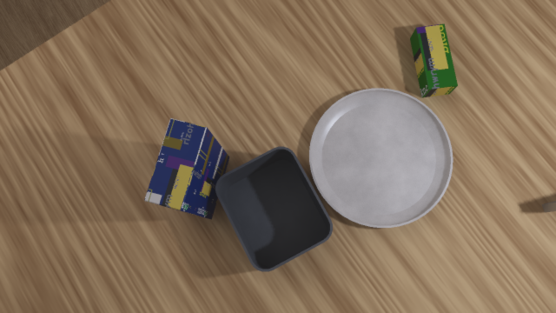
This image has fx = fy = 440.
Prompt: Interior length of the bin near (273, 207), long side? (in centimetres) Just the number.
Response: 11.0

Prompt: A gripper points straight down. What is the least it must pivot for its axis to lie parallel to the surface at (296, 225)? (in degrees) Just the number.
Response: 90

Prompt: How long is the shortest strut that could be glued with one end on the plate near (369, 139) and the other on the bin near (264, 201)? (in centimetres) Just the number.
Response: 0.8

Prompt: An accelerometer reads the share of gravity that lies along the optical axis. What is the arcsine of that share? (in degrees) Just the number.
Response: 79

